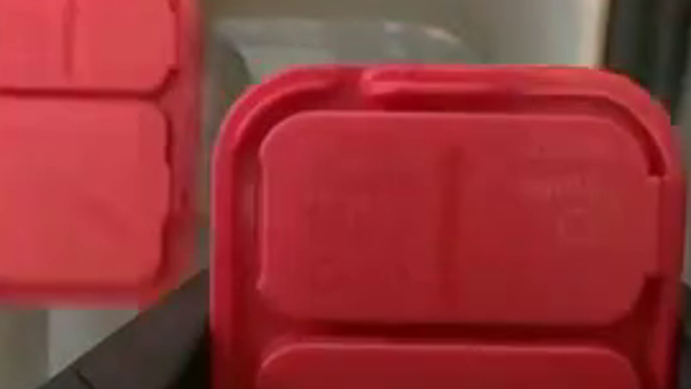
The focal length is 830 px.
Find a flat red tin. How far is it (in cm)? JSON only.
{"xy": [446, 346], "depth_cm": 7.9}
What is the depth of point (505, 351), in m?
0.078
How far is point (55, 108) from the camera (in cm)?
16.2
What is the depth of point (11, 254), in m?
0.159
